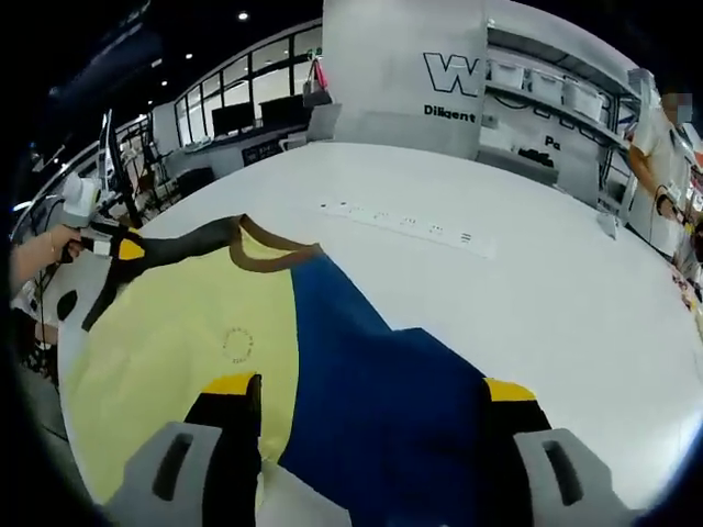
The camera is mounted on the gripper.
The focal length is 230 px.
Which one is closer up, the blue sleeve at x=385, y=395 or point x=173, y=272?
The blue sleeve at x=385, y=395.
Locate a white power strip with one point.
x=406, y=225
